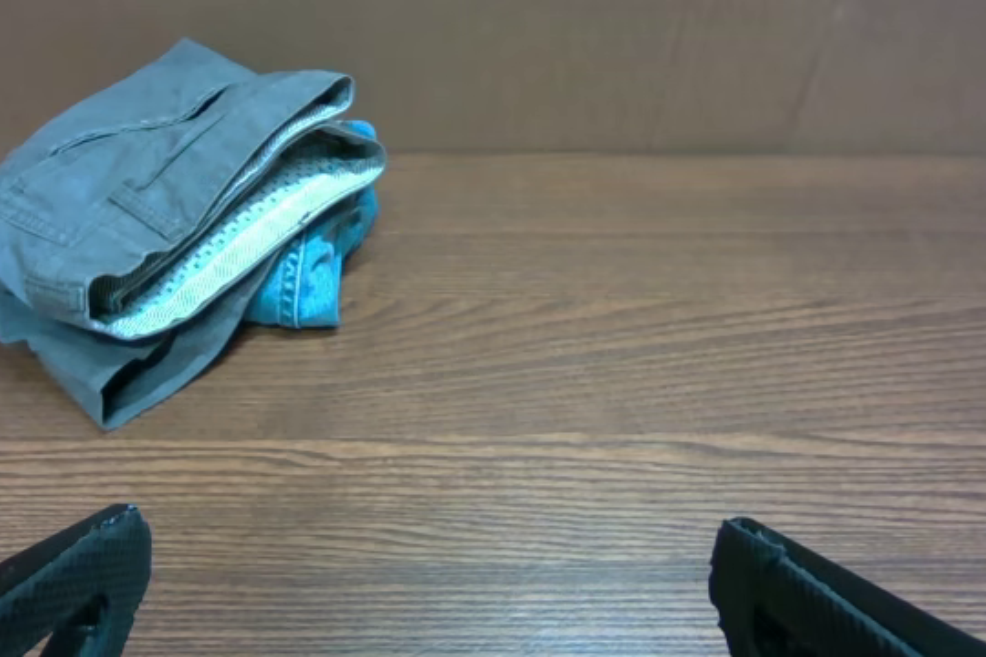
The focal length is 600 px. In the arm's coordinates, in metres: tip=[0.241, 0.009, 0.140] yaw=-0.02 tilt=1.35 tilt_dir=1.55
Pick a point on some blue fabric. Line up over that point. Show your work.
Blue fabric: at (296, 298)
Where the gripper would land: below the picture
Error right in the picture ≈ -0.082 m
Error up in the picture ≈ 0.242 m
Picture right, in the arm's axes = (cos(yaw), sin(yaw)) = (cos(-0.02), sin(-0.02)) = (1.000, -0.020)
Picture up, in the arm's axes = (-sin(yaw), cos(yaw)) = (0.020, 1.000)
Move = error right × picture right + error up × picture up = -0.082 × (1.000, -0.020) + 0.242 × (0.020, 1.000) = (-0.077, 0.244) m
Target = tip + move = (0.241, 0.009) + (-0.077, 0.244) = (0.164, 0.253) m
Length of the move = √((-0.077)² + 0.244²) = 0.256 m
Lined up before moving (within 0.02 m)? 0.256 ≥ 0.02, so no
